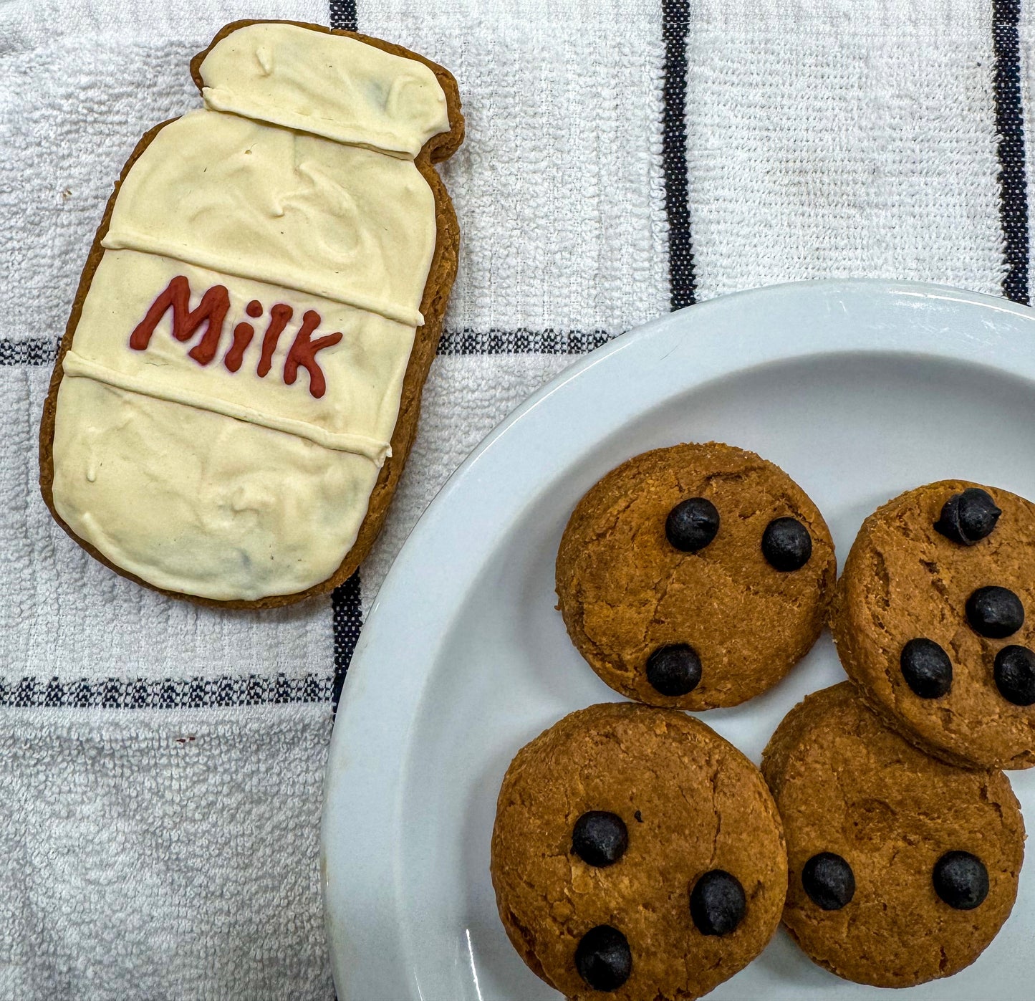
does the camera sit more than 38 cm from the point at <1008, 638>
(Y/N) N.
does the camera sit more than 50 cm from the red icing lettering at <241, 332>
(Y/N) N.
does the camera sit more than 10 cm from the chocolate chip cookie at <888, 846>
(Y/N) Y.
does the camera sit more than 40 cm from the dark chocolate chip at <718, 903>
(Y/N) N.
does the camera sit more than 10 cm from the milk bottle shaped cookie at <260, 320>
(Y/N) Y.
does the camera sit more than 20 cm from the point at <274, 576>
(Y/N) Y.
